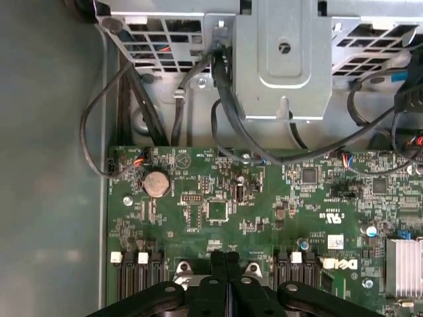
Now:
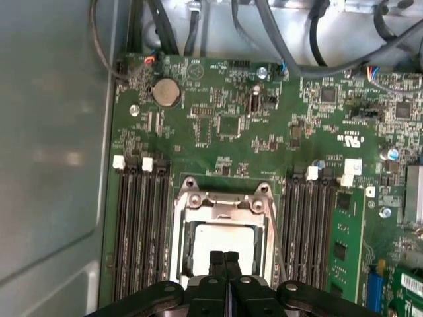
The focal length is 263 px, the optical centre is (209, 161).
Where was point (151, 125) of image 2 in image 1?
[144, 214]
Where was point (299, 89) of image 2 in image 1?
[282, 171]
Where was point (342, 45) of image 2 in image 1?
[320, 122]
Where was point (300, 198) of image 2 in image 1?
[287, 277]
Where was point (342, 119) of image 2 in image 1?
[323, 198]
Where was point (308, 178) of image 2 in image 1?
[293, 262]
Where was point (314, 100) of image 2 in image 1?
[296, 181]
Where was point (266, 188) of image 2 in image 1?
[255, 266]
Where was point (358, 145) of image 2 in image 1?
[339, 221]
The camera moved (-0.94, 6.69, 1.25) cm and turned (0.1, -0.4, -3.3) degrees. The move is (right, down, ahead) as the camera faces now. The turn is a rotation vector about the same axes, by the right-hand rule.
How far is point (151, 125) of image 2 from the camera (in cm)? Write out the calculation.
Match in image 1: (144, 214)
Lens distortion: small
Corrected for the turn = (144, 214) rotated by (-0.1, 0.4, 3.3) degrees = (143, 211)
Shift in y = 211 - 125 = 86 px
Pixels from centre = 211 - 161 = 50 px
Depth = (focal length * move down - pixels from centre * move ahead) / shift = (263 * 6.69 - 50 * 1.25) / 86 = (1759.47 - 62.5) / 86 = 1696.97 / 86 = 19.7 cm
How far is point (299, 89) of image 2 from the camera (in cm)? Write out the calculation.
Match in image 1: (282, 171)
Lens distortion: small
Corrected for the turn = (282, 171) rotated by (-0.1, 0.4, 3.3) degrees = (283, 176)
Shift in y = 176 - 89 = 87 px
Pixels from centre = 176 - 161 = 15 px
Depth = (focal length * move down - pixels from centre * move ahead) / shift = (263 * 6.69 - 15 * 1.25) / 87 = (1759.47 - 18.75) / 87 = 1740.72 / 87 = 20.0 cm
